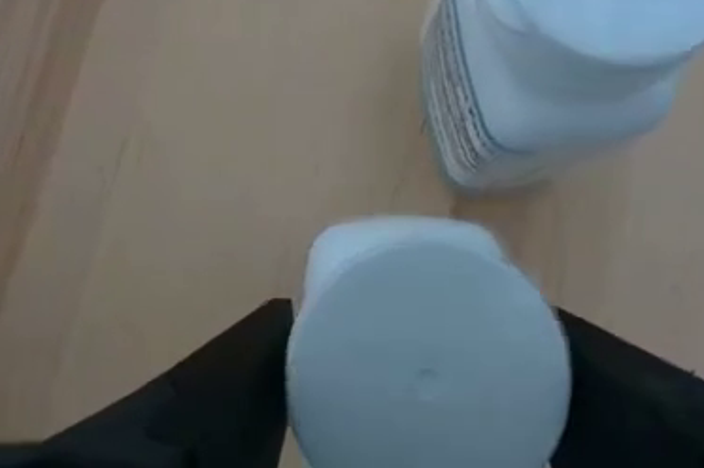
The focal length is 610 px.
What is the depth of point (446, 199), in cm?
16.9
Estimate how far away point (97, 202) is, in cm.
16.4
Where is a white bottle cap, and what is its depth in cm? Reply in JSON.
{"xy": [427, 351], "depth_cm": 8.2}
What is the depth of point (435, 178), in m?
0.169
